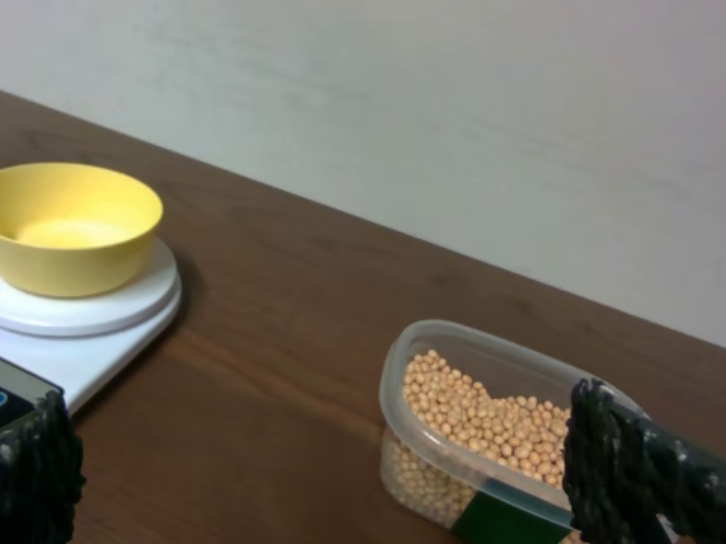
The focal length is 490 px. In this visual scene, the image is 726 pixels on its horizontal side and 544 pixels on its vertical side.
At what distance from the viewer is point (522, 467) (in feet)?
0.854

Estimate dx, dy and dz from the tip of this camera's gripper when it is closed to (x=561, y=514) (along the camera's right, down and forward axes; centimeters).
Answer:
(10.1, 7.8, 14.2)

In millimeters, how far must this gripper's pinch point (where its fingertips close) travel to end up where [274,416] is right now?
230

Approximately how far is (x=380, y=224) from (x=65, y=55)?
1.554ft

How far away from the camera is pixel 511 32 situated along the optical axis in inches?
19.58

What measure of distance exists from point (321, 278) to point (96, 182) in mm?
213

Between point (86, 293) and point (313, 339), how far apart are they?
0.171 metres

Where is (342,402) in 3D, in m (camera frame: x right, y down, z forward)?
(-0.015, 0.090, 0.340)

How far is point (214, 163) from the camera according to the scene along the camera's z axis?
2.070 ft

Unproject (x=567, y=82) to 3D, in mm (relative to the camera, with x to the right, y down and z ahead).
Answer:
(202, -189, 507)

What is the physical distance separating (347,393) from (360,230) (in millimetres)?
271

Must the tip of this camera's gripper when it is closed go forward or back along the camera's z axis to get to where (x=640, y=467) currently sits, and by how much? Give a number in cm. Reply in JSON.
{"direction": "back", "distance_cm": 1.9}

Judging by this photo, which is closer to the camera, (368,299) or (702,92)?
(368,299)

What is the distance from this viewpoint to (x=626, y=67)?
0.491m

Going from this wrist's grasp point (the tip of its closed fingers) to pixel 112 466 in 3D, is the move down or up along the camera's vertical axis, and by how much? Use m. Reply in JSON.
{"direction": "down", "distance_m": 0.070}

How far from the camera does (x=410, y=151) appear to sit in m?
0.570

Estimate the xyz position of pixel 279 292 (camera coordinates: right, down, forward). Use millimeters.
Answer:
(-75, 18, 432)

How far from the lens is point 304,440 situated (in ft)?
0.994

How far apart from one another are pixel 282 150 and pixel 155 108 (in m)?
0.182

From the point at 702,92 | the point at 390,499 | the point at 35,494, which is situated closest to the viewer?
the point at 35,494

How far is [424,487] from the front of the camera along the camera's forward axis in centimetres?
26.3

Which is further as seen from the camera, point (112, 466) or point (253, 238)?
point (253, 238)

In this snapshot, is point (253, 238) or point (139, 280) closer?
point (139, 280)

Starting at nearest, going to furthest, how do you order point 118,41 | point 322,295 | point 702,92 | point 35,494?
point 35,494 < point 322,295 < point 702,92 < point 118,41

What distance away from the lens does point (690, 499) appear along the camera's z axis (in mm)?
68

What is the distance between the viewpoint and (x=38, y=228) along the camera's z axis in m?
0.322

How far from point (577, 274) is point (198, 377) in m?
0.451
